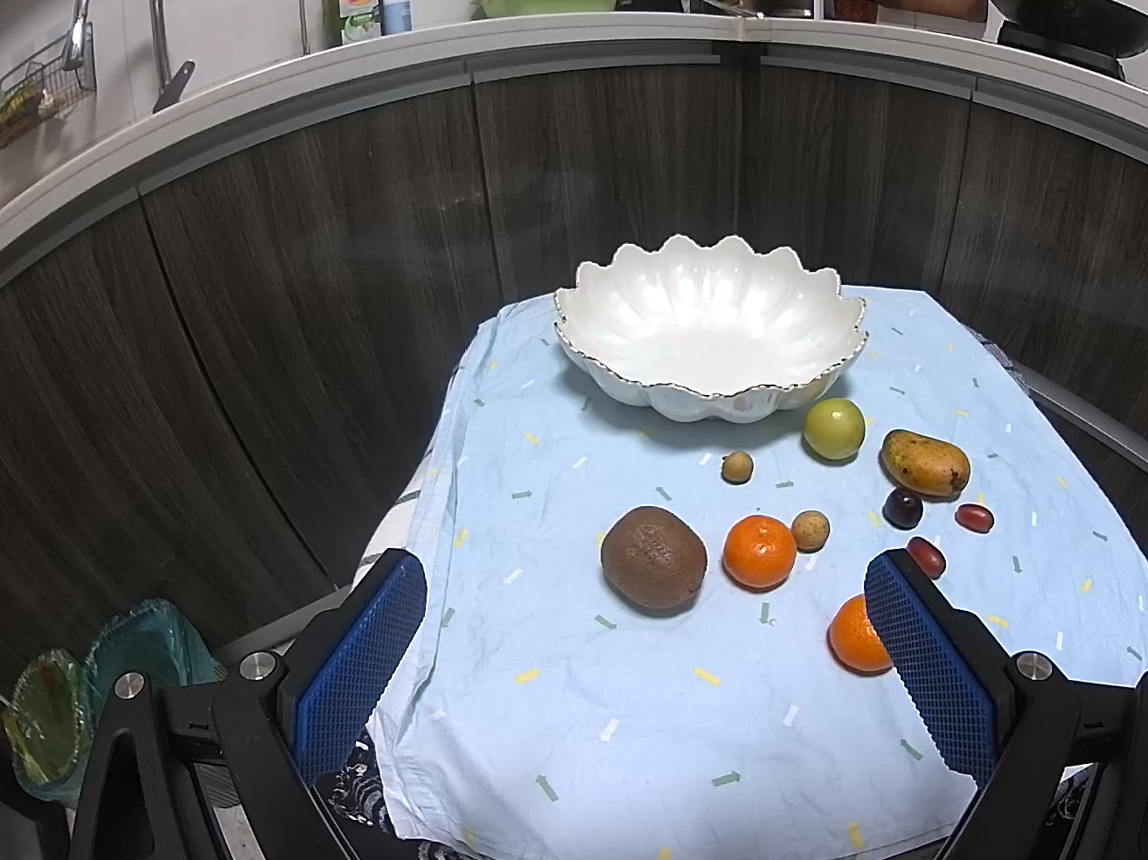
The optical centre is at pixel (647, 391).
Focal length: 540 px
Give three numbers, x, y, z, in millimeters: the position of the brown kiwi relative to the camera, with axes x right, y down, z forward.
(5, 84, 286)
